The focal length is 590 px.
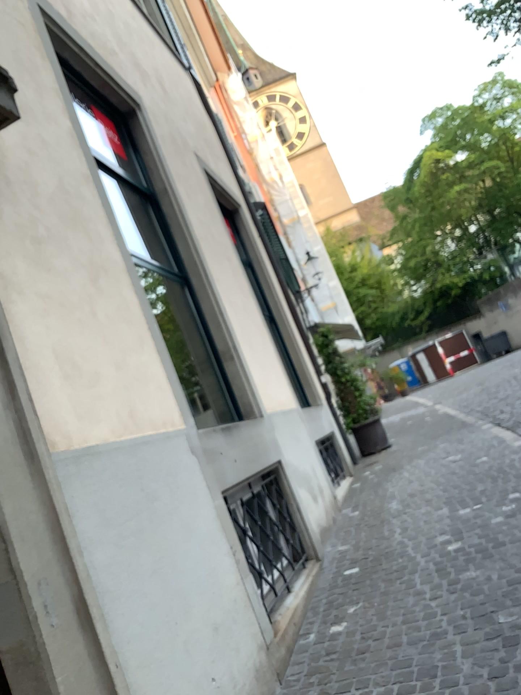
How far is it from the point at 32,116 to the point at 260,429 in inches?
106

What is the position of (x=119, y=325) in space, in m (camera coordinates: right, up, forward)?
(-0.75, 0.10, 3.11)

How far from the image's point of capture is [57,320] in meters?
2.54

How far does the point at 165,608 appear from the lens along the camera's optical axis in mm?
2387

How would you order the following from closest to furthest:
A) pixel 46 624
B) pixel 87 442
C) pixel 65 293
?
1. pixel 46 624
2. pixel 87 442
3. pixel 65 293

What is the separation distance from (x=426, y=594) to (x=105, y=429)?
2103 millimetres

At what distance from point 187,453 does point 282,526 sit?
5.07 ft

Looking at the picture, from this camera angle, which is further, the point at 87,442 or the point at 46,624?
the point at 87,442

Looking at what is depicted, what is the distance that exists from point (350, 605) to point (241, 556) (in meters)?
0.82

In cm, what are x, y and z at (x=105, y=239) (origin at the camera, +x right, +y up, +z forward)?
(-89, 61, 338)

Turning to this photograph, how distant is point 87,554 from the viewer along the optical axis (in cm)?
205

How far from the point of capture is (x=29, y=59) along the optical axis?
11.6 ft

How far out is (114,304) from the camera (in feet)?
10.3

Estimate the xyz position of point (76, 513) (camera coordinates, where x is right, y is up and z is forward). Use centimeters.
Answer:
(-66, -60, 209)

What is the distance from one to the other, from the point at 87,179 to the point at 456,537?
11.0ft

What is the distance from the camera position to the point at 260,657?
9.88 feet

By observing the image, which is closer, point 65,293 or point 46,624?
point 46,624

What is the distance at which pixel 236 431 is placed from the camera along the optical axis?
4.25 meters

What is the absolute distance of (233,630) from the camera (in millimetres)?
2848

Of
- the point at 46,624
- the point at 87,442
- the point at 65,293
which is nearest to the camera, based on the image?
the point at 46,624

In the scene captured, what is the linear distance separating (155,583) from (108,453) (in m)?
0.56

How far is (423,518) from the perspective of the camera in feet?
15.5
